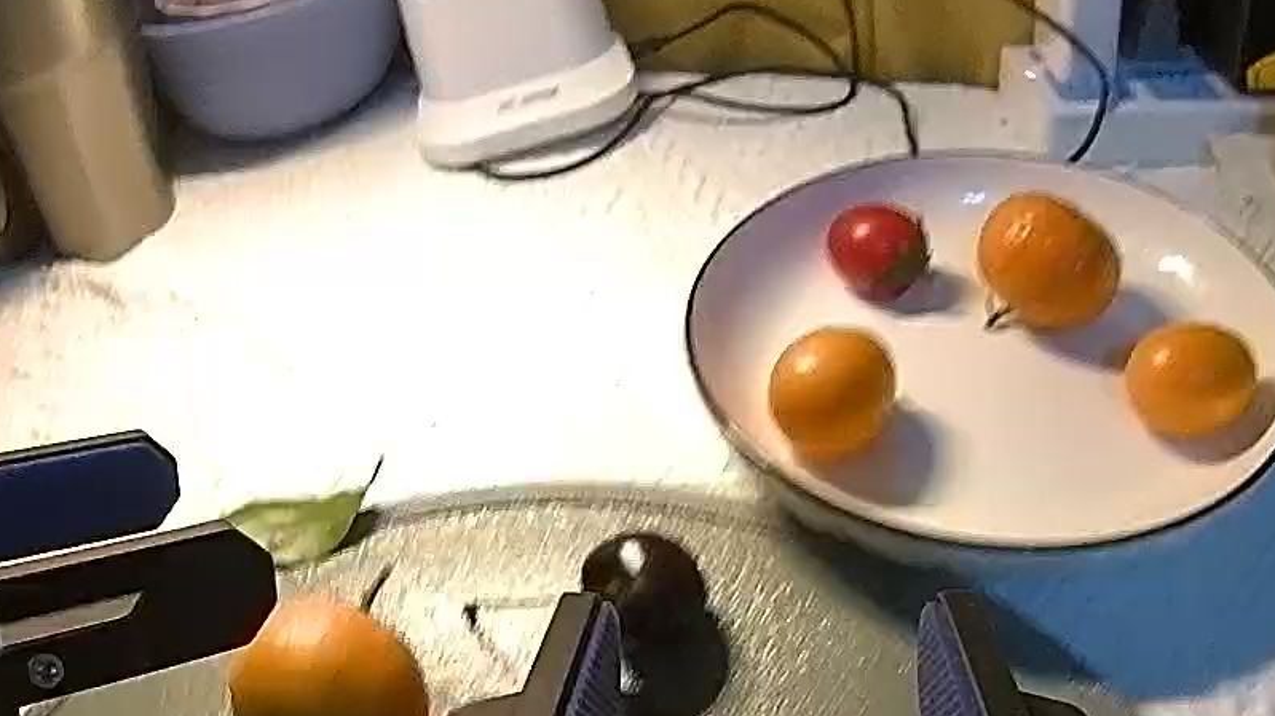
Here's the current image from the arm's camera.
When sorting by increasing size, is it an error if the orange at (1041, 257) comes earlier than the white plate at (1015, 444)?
no
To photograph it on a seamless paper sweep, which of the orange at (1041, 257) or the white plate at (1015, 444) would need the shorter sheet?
the orange
